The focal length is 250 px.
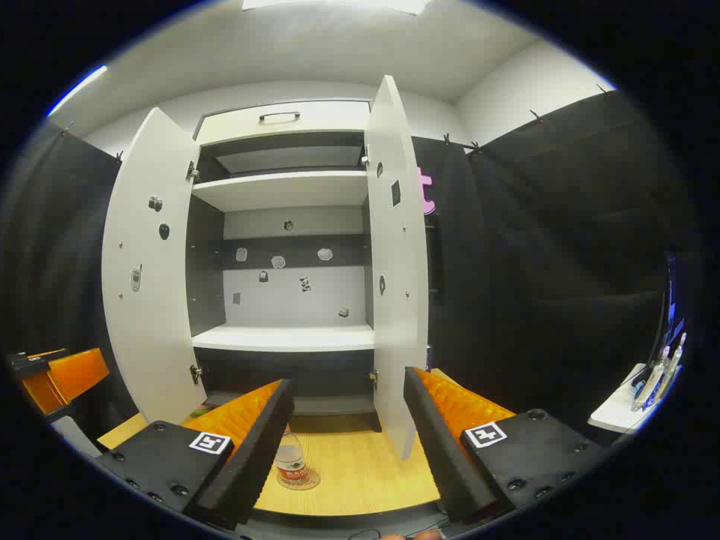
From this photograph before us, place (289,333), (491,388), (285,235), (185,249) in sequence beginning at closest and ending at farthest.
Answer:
(185,249), (289,333), (285,235), (491,388)

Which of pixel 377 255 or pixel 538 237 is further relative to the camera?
pixel 538 237

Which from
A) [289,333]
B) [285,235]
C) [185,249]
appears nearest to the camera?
[185,249]

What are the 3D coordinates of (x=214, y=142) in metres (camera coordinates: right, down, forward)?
(-0.404, -0.419, 0.495)

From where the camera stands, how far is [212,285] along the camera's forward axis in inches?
26.19

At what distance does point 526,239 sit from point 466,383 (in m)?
0.894

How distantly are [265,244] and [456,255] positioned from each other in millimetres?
862

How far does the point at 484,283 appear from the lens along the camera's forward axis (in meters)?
1.112

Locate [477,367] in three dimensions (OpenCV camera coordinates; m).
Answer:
(0.648, 0.590, 1.085)

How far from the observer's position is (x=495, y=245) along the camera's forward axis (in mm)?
1100

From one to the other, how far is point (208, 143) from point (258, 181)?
229mm

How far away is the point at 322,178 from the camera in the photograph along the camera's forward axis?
0.586 metres

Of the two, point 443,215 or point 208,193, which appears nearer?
point 208,193

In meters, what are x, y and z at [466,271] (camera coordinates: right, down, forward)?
(0.526, 0.008, 1.101)

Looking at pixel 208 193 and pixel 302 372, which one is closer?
pixel 208 193

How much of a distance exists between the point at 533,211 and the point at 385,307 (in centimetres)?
96.9

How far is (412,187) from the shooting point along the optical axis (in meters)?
0.308

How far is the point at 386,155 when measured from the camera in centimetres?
39.7

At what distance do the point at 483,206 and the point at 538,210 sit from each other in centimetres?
34.2

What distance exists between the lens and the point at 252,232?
0.803m

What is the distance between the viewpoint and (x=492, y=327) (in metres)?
1.096

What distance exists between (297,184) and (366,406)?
0.721 meters

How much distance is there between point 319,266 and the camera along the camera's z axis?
33.56 inches
